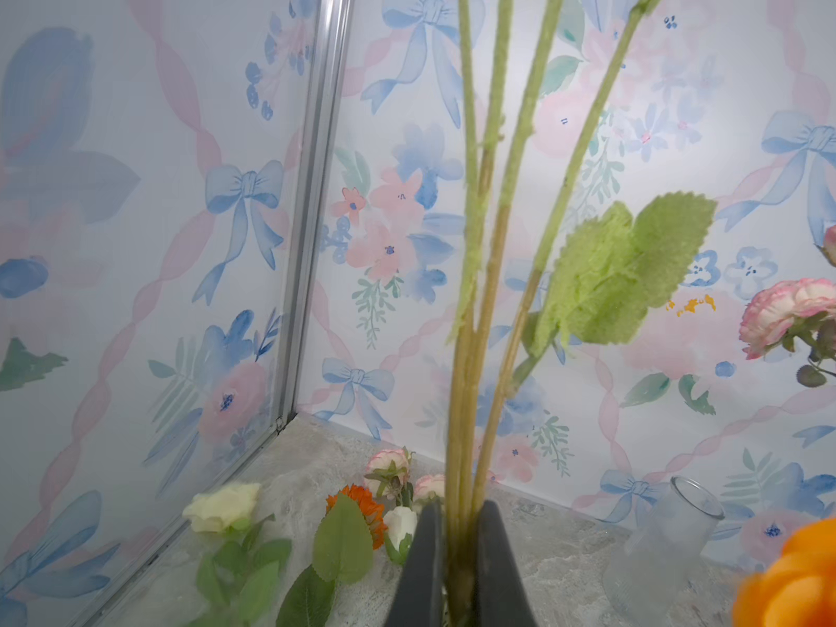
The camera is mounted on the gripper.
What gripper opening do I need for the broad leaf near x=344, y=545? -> 6.8 cm
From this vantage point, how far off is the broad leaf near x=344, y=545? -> 42.3 cm
